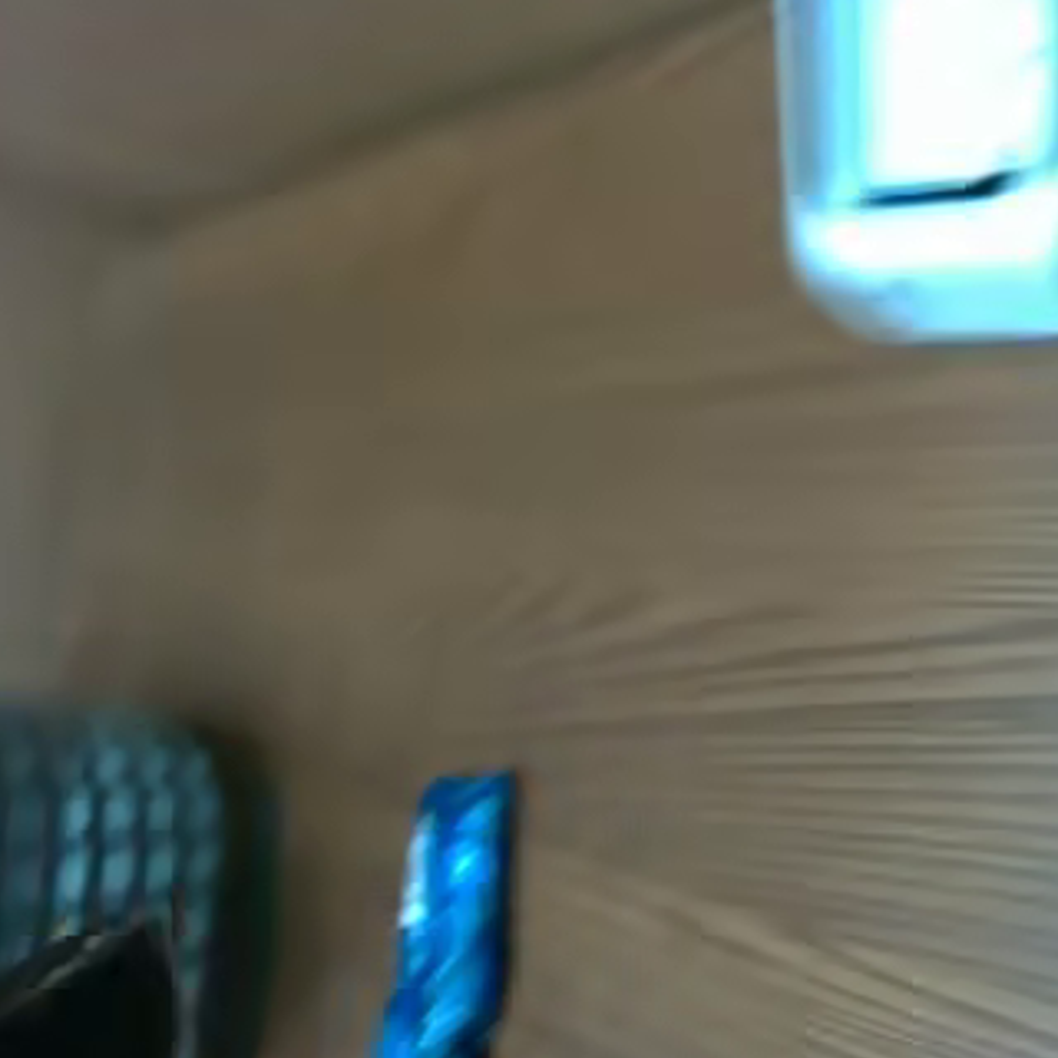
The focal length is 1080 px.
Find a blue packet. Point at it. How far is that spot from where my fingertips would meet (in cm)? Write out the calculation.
Where the fingertips would meet: pixel (688, 967), depth ≈ 9.5 cm
Blue packet: pixel (454, 891), depth ≈ 48.1 cm
Ahead = object depth - fingertip depth = 48.1 - 9.5 = 38.6 cm
Right of the fingertips ≈ -10.6 cm
Down from the fingertips ≈ 10.8 cm
Straight-line distance = √(ahead² + right² + down²) = √(38.6² + (-10.6)² + 10.8²) = 41.5 cm
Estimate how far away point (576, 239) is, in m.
0.52
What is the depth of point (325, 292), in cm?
66.4
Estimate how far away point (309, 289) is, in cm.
67.6
